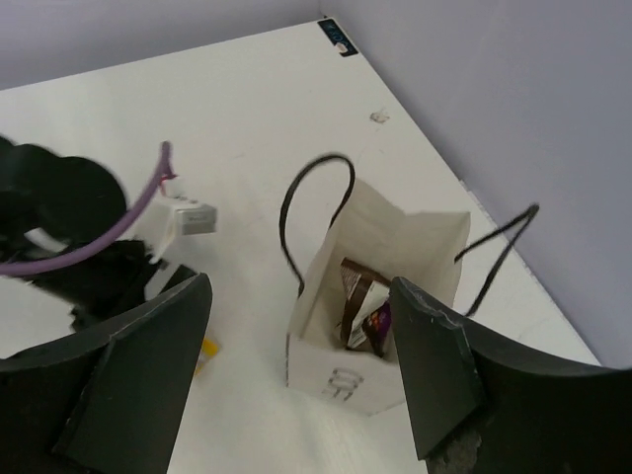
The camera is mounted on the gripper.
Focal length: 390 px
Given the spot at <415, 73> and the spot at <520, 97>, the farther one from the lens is the spot at <415, 73>.
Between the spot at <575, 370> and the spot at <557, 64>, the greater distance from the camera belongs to the spot at <557, 64>.
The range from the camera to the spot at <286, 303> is 46 cm.
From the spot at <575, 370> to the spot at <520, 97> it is 48 cm.
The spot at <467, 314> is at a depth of 47 cm.
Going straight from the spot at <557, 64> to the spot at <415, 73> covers 24 cm.
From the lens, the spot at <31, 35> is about 59 cm away.
